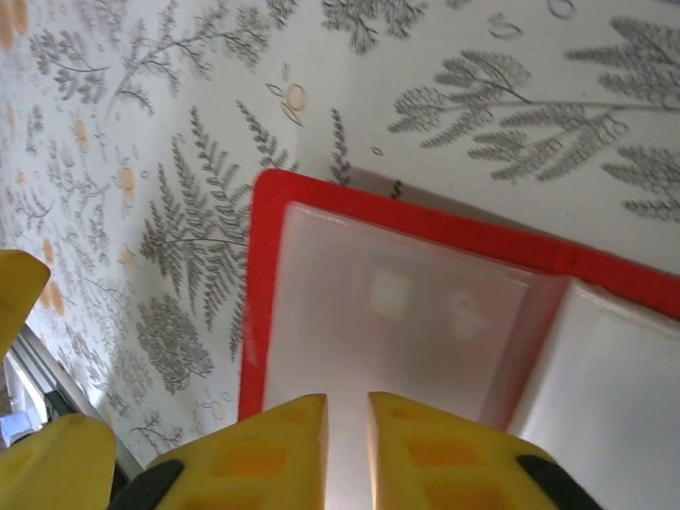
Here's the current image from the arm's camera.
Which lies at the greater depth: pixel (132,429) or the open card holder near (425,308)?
pixel (132,429)
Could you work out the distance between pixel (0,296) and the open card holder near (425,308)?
6.4in
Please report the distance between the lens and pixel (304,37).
4.6in
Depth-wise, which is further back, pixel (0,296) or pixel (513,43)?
pixel (0,296)
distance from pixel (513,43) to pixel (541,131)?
0.7in
